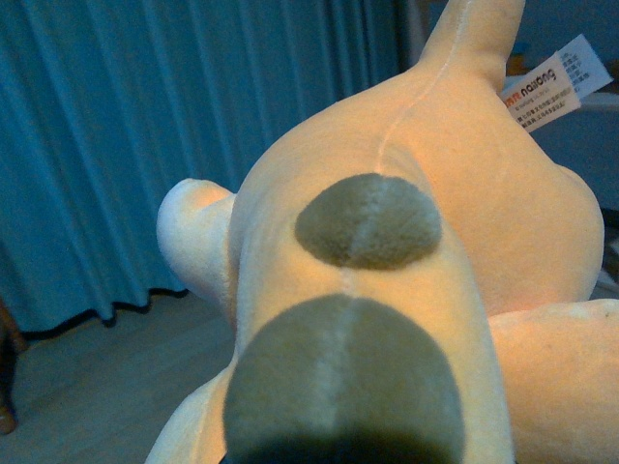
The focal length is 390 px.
Input: Is the camera closer to the spot at pixel column 548, row 246 than to the spot at pixel column 578, row 351?
Output: No.
Input: Is the camera closer to the spot at pixel column 311, row 326 than to the spot at pixel column 433, row 127?
Output: Yes.
Input: Is the camera closer to the spot at pixel column 23, row 339 than to the spot at pixel column 441, row 382?
Output: No.
Input: How far does the spot at pixel column 201, row 63 lie from the point of view of this shot in cm?
Output: 105.8 centimeters.
Input: I'd like to know the distance between the spot at pixel column 23, row 339 and the spot at pixel column 578, row 351. Answer in cm.
Output: 138.9 centimeters.
Input: Between the spot at pixel column 311, row 326 and the spot at pixel column 201, row 63, how far is it in cm?
Output: 114.7 centimeters.
